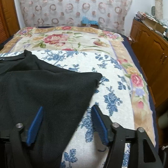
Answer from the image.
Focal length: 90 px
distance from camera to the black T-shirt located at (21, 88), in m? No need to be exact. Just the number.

0.12

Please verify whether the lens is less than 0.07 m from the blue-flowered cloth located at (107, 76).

no

